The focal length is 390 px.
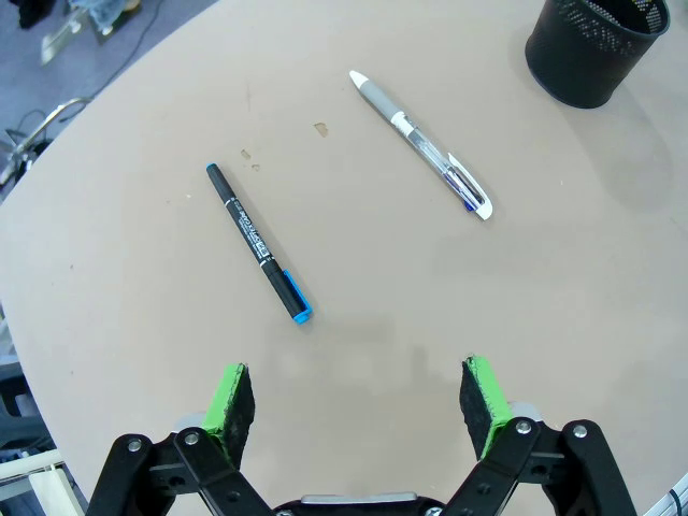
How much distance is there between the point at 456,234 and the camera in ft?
0.805

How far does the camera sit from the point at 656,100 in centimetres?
23.1

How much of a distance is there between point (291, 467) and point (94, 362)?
0.613ft

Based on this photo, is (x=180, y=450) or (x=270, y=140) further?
(x=270, y=140)

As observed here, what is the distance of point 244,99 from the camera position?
0.282 m

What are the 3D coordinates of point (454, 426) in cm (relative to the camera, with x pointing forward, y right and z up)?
(22.9, 7.1, -10.5)

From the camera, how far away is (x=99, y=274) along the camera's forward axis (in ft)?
0.928

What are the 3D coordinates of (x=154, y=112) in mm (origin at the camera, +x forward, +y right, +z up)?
(295, -165, 131)

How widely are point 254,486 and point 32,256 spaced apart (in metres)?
0.302

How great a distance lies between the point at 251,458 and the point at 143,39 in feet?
5.928

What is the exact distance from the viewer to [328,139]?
0.267m

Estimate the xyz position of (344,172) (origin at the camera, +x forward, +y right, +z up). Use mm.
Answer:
(262, 1, 62)

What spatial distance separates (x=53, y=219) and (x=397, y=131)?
32.3 centimetres

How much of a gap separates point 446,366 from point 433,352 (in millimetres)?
12

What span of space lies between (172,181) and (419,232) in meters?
0.192

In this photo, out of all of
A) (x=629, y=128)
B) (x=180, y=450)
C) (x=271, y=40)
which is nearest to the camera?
(x=180, y=450)

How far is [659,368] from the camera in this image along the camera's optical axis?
0.687 feet

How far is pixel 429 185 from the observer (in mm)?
252

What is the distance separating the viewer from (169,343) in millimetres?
266

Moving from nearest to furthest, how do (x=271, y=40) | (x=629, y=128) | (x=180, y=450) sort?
(x=180, y=450)
(x=629, y=128)
(x=271, y=40)

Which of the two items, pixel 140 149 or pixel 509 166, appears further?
pixel 140 149

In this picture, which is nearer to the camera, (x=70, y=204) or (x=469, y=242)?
(x=469, y=242)

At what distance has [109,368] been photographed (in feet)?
0.892
